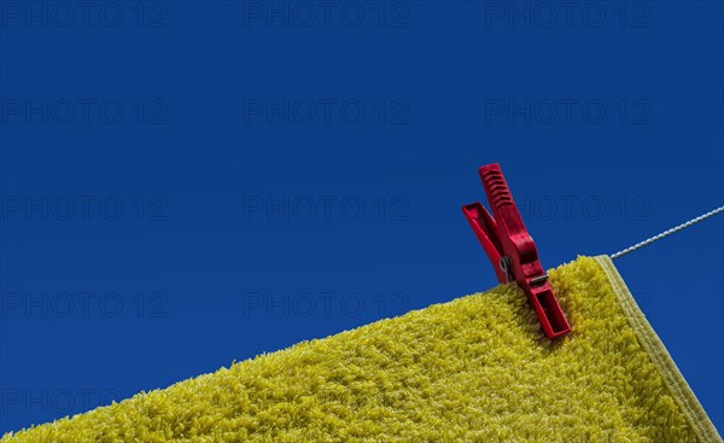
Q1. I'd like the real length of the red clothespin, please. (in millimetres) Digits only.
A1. 72

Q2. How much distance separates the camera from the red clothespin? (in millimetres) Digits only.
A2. 484

